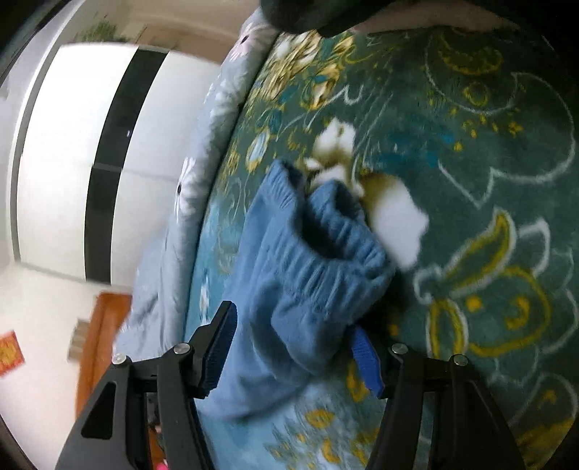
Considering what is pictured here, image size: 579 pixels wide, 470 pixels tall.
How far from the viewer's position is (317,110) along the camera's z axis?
160 mm

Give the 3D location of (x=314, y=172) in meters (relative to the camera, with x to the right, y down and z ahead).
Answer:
(0.019, -0.055, 0.153)

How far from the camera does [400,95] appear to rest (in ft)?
0.298

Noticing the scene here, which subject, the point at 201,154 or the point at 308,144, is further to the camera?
the point at 201,154

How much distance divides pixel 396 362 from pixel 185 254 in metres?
0.577

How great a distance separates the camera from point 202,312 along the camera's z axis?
41.5 centimetres

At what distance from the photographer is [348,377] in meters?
0.100

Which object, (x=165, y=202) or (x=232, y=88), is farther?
(x=165, y=202)

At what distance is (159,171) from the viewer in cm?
143.1

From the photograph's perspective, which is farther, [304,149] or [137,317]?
[137,317]

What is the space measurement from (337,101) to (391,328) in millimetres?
156

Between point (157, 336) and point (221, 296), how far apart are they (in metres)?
0.603

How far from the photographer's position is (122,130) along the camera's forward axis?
3.743 ft

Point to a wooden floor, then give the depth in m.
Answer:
(105, 325), 1.056 m

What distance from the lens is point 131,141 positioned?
47.82 inches

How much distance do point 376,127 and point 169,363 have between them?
15.0 cm

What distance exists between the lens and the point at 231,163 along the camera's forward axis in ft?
1.221

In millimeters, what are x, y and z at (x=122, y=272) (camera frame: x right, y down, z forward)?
(-1481, 208, 1568)
